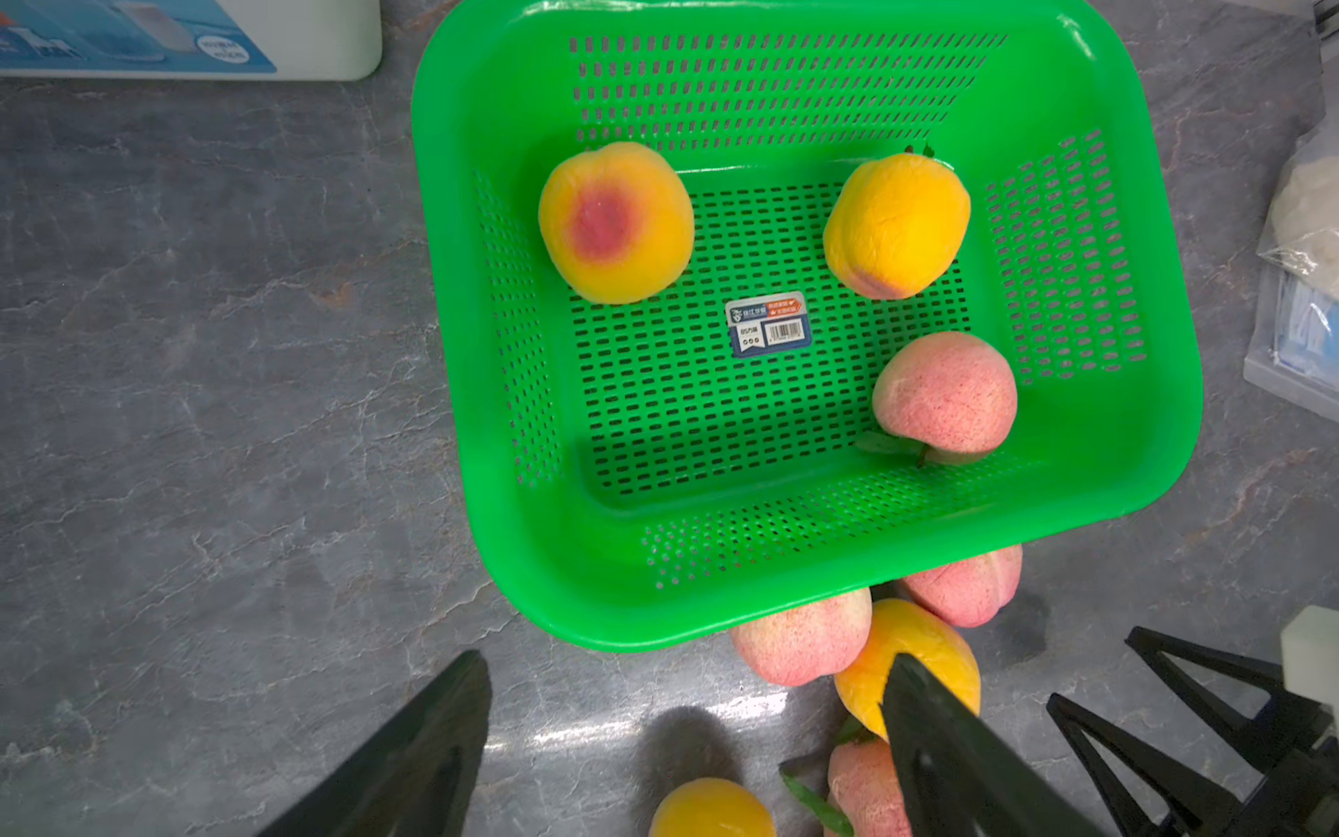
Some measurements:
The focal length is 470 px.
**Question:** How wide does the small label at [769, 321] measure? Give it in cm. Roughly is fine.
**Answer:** I'd put it at 3 cm.

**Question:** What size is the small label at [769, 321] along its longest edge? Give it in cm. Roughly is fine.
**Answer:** Around 5 cm, longest side.

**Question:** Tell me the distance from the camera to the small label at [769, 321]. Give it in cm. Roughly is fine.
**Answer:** I'd say 30 cm.

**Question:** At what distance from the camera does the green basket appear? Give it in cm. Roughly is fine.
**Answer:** Somewhere near 28 cm.

